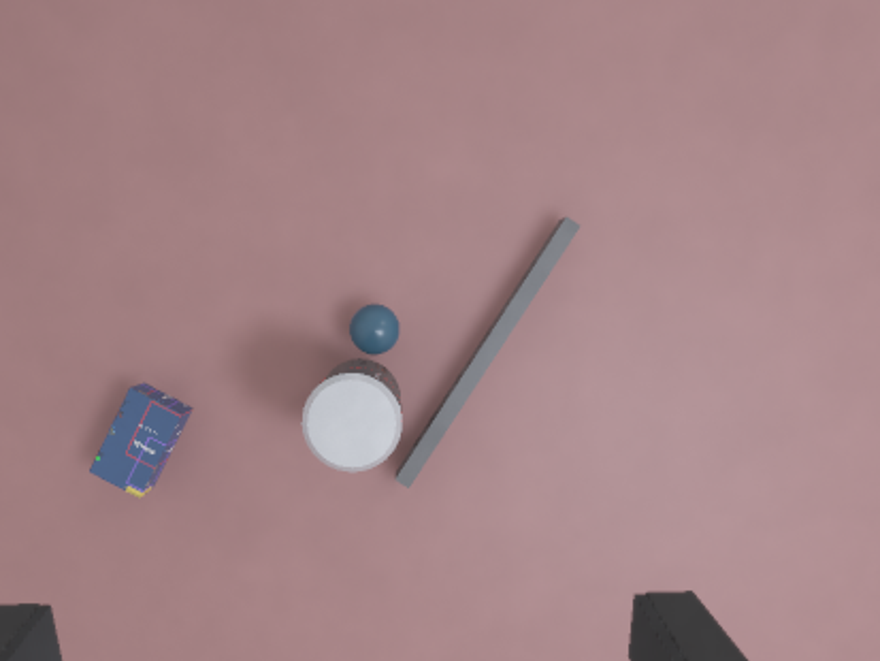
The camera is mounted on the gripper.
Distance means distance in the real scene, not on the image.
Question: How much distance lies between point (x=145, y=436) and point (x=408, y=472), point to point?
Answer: 0.209 m

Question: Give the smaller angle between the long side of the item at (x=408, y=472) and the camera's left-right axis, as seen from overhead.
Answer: 57 deg

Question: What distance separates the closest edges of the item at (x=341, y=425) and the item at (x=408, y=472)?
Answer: 0.025 m

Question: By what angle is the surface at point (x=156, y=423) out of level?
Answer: 0 deg

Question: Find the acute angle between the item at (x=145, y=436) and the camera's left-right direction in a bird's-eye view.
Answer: 62 deg

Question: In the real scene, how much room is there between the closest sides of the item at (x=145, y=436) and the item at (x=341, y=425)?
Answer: 0.106 m

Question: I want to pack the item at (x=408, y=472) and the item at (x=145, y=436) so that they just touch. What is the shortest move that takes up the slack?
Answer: 0.176 m

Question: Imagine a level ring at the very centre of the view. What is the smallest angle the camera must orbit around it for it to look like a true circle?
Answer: 4 deg

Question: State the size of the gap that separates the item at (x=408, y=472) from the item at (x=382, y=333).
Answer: 0.058 m

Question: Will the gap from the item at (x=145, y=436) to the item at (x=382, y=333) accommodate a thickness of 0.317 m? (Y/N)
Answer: N

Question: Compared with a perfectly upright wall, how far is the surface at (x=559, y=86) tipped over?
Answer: 90 deg

